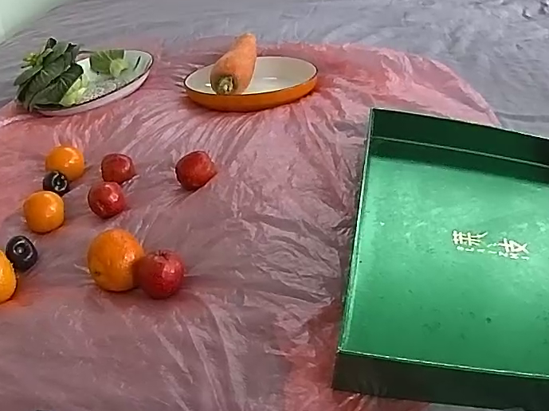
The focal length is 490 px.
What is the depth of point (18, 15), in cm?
134.9
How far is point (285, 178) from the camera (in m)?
0.410
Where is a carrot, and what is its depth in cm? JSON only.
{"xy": [233, 72], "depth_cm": 54.4}
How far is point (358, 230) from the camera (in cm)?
31.5
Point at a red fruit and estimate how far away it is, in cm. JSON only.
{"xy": [194, 169], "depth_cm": 40.5}
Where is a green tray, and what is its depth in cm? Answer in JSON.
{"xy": [494, 284], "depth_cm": 32.1}
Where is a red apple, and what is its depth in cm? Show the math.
Location: (158, 270)
Edges: (135, 274), (184, 274)
Size in pixels = 184 - 135 = 49 px
True size: about 3.4 cm
Depth = focal length * true size / size in pixels = 490 * 3.4 / 49 = 34.0 cm
